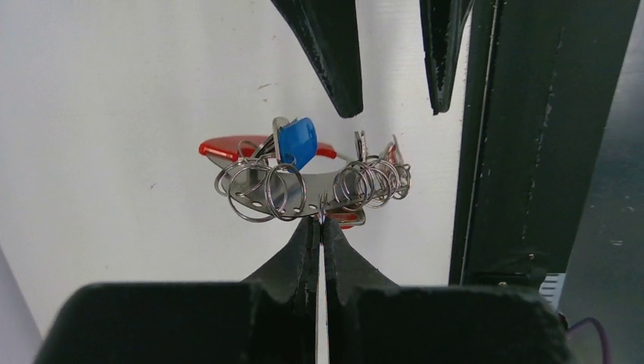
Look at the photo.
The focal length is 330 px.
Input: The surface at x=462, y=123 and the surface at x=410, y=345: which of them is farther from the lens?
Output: The surface at x=462, y=123
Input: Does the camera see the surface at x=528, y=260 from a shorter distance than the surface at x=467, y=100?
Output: No
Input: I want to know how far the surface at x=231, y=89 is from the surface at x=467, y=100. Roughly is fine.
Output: 11 inches
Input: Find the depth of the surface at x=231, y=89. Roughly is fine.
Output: 16 inches
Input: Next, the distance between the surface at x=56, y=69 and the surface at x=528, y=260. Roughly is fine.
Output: 26 inches
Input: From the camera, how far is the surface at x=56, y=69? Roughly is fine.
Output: 16 inches
